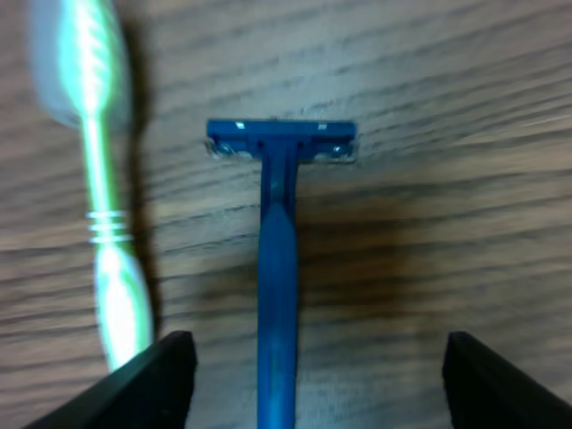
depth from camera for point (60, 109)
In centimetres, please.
Point (60, 109) sits about 10.0 cm away.

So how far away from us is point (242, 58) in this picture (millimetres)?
Somewhere near 113 mm.

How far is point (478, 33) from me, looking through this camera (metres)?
Around 0.107 m.

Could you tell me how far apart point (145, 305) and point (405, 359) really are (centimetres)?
7.9 cm

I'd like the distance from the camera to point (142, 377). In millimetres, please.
74 mm.

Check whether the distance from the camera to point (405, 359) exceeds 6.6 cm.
Yes

